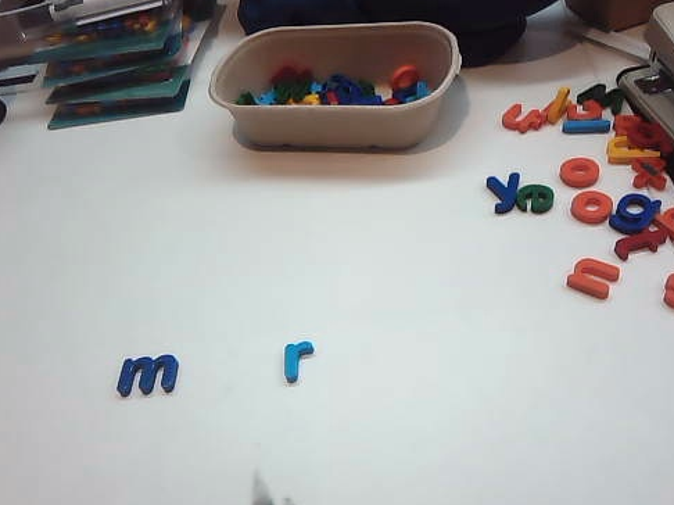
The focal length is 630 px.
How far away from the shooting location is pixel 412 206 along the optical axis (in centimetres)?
43.6

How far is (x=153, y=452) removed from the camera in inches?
13.32

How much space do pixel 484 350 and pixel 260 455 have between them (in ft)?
0.442

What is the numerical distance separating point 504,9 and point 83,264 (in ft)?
1.198

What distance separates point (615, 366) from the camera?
32.9cm

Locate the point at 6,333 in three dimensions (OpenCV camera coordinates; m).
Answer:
(-0.218, 0.054, 0.416)

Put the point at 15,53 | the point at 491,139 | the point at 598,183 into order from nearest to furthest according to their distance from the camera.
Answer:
the point at 598,183, the point at 491,139, the point at 15,53

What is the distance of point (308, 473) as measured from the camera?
31.5cm

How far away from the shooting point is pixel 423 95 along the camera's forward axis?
495 millimetres

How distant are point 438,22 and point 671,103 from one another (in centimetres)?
18.3

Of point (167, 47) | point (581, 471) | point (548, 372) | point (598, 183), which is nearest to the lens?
point (581, 471)

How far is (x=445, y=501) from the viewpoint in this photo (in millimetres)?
295

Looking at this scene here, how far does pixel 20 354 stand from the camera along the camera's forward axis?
0.402m

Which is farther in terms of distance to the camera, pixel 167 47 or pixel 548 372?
pixel 167 47

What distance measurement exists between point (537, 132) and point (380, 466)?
0.911 feet

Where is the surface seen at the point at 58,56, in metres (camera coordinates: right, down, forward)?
(-0.253, -0.178, 0.582)

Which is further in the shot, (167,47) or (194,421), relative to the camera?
(167,47)

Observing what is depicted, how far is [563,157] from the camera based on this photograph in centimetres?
44.4

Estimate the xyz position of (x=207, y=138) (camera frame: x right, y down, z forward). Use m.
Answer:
(-0.108, -0.095, 0.530)

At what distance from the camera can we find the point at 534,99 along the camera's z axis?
49.3cm

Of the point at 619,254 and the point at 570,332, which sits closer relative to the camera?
the point at 570,332

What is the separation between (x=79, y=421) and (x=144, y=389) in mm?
41

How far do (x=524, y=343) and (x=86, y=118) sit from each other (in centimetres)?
44.1
